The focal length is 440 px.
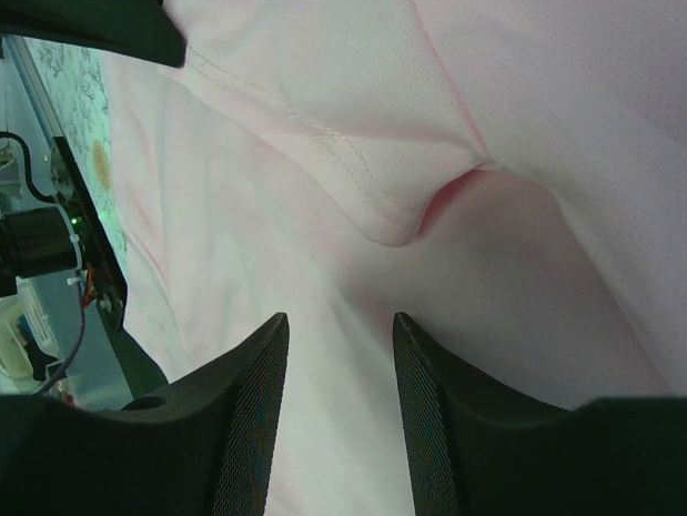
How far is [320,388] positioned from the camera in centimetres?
19.5

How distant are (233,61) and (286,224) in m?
0.065

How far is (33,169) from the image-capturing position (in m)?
0.525

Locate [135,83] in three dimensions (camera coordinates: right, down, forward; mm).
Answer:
(-125, -105, 263)

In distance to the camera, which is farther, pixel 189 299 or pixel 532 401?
pixel 189 299

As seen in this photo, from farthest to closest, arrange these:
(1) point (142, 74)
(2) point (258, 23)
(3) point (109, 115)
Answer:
(3) point (109, 115) → (1) point (142, 74) → (2) point (258, 23)

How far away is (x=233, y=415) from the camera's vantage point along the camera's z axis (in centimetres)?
7.8

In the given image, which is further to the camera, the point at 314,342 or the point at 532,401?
the point at 314,342

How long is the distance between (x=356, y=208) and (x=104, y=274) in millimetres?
350

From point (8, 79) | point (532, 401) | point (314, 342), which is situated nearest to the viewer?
point (532, 401)

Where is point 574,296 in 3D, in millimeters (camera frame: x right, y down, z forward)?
(57, 10, 106)

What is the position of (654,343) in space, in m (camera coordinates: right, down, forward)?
(0.066, 0.018, 0.091)

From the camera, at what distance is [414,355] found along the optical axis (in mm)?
108

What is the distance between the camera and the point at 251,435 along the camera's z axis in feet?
0.299

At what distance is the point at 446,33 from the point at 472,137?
24mm

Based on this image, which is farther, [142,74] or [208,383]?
[142,74]

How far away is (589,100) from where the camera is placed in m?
0.085

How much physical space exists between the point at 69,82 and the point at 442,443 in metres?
0.418

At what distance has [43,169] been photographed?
49.1 cm

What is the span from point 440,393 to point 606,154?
0.057m

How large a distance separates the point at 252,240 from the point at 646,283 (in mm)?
160

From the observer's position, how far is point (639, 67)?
8.1cm

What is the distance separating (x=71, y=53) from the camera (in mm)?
342
